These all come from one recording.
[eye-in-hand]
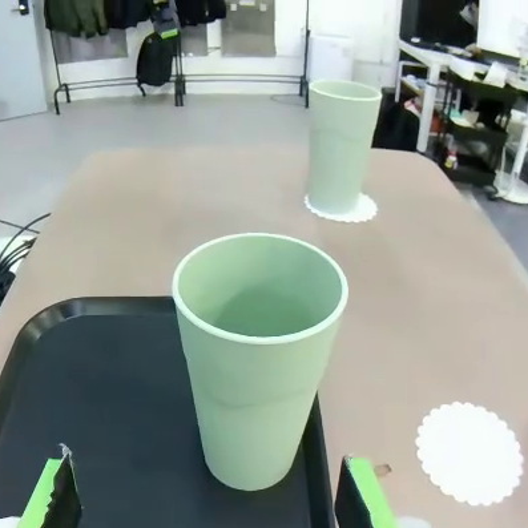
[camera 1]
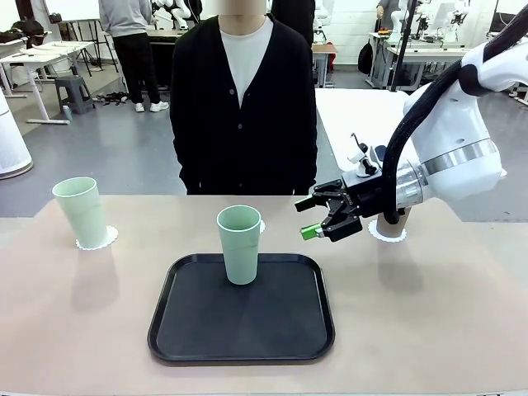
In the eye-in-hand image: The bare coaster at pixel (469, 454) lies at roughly 331 mm from the camera.
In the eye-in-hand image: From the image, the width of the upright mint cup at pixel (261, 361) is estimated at 74 mm.
